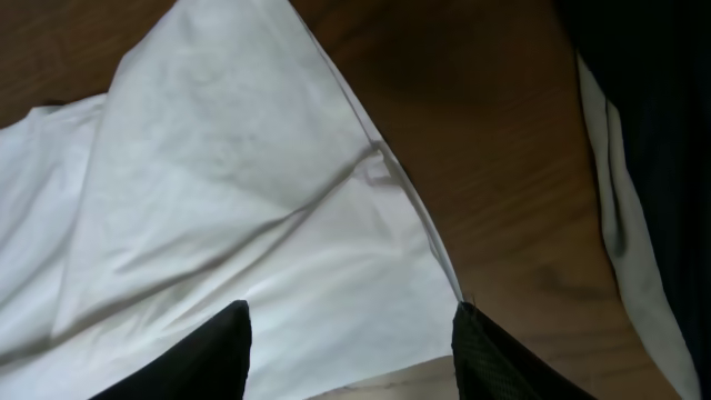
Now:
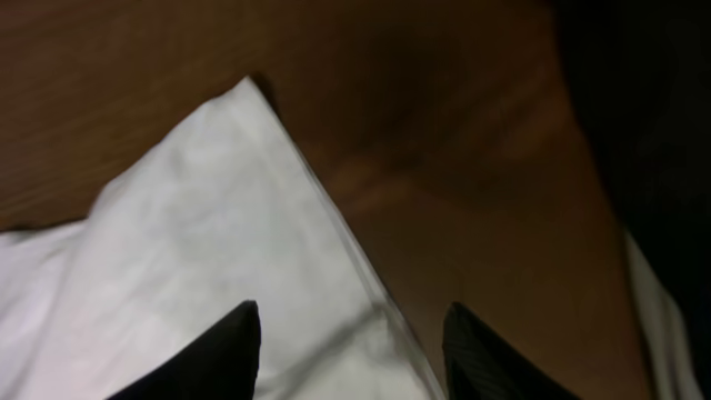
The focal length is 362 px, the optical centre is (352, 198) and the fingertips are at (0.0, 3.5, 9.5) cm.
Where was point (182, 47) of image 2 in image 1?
out of view
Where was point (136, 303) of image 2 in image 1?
[161, 158]
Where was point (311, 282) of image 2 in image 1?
[315, 130]
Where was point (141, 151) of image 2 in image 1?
[153, 19]
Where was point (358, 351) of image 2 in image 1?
[358, 181]
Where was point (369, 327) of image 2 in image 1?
[368, 162]
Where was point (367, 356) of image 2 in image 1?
[366, 183]
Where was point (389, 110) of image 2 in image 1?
out of view
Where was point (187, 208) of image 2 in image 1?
[199, 70]
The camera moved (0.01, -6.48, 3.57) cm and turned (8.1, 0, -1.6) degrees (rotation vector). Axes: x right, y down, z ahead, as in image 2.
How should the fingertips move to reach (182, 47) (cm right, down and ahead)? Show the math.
Match in image 1: out of view, so can't triangulate
Depth: about 24.7 cm
Right of the camera = (x - centre x) * depth / focal length = (182 - 352) * 24.7 / 362 = -11.6 cm
Down from the camera = (y - centre y) * depth / focal length = (47 - 198) * 24.7 / 362 = -10.3 cm
Offset = (right, down, depth) - fingertips = (-11.6, -10.3, 24.7) - (0.0, 3.5, 9.5) = (-11.6, -13.8, 15.2) cm
Would the fingertips close on that exact spot? no
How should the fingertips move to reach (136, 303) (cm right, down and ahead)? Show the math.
Match in image 1: (161, 158)
Lens distortion: small
Corrected for the turn = (161, 158) rotated by (-8.1, 0, 1.6) degrees = (163, 204)
Shift in y = 204 - 303 = -99 px
Pixels from centre = 204 - 198 = 6 px
Depth = (focal length * move down - pixels from centre * move ahead) / shift = (362 * (-6.48) - 6 * 3.57) / (-99) = (-2345.76 - 21.42) / (-99) = -2367.18 / (-99) = 23.9 cm
Right of the camera: about -14.4 cm
Down from the camera: about 7.0 cm
Offset = (right, down, depth) - fingertips = (-14.4, 7.0, 23.9) - (0.0, 3.5, 9.5) = (-14.4, 3.5, 14.4) cm
Would the fingertips close on that exact spot? no
